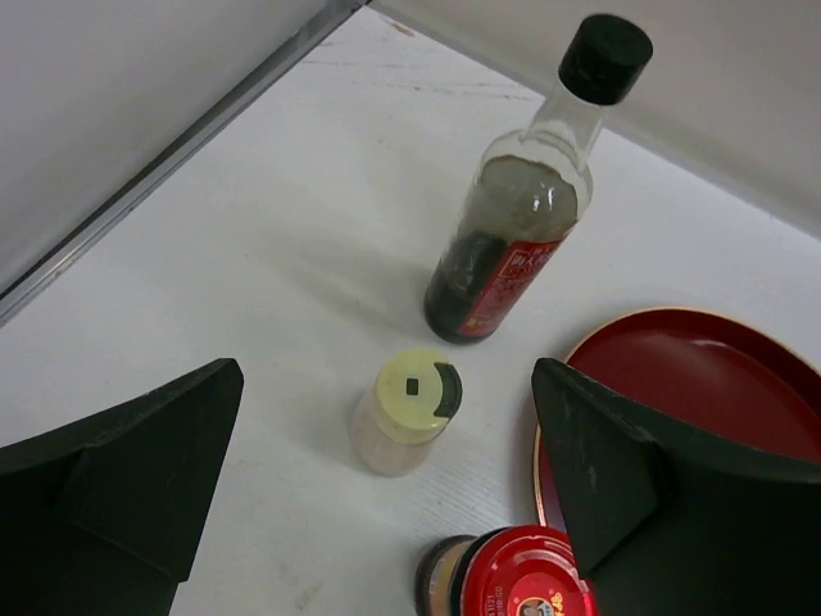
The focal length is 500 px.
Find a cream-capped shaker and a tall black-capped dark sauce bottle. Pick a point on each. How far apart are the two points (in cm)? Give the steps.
Cream-capped shaker: at (404, 412), depth ≈ 26.2 cm
Tall black-capped dark sauce bottle: at (513, 230), depth ≈ 26.4 cm
Gap across the image ≈ 11.2 cm
Depth gap = 26.4 - 26.2 = 0.2 cm
Distance = sqrt(gap across the image^2 + depth gap^2) = sqrt(11.2^2 + 0.2^2) = 11.2 cm
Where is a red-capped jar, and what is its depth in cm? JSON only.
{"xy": [520, 585], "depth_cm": 20.8}
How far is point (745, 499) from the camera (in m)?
0.06
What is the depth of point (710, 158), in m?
0.55
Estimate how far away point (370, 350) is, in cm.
38.9
